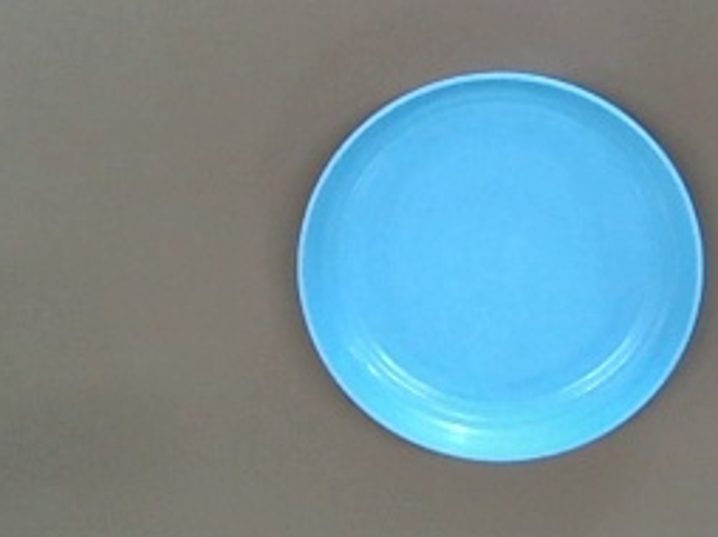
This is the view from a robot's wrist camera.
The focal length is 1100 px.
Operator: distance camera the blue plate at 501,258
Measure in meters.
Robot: 0.556 meters.
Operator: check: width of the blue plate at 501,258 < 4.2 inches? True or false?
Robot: False.
